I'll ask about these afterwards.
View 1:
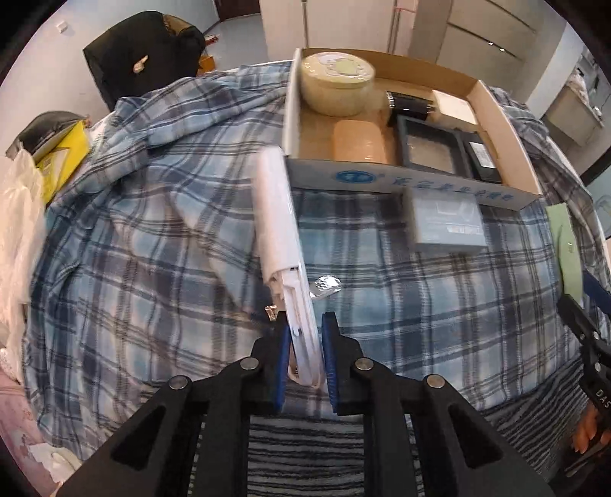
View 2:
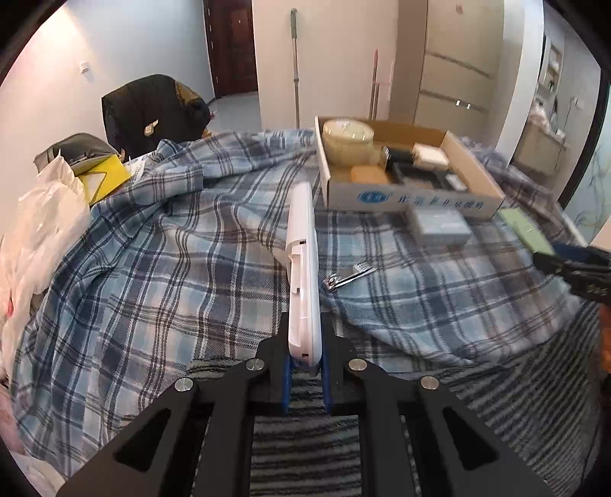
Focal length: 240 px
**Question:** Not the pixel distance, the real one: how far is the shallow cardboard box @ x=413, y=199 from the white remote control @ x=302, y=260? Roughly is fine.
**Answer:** 0.17 meters

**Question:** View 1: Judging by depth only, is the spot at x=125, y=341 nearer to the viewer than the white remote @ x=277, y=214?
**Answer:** no

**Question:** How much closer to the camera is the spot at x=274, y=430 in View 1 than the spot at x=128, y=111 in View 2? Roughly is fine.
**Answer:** 0.71 meters

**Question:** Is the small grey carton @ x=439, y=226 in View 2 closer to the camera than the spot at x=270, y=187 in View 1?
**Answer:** no

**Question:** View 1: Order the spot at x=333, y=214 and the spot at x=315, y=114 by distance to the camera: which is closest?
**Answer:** the spot at x=333, y=214

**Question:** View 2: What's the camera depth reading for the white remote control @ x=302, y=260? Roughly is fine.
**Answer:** 0.12 meters

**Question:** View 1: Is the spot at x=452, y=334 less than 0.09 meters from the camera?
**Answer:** no

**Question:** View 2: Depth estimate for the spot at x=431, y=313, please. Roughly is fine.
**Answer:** 0.17 meters

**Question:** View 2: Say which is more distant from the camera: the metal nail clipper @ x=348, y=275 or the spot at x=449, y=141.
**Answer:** the spot at x=449, y=141

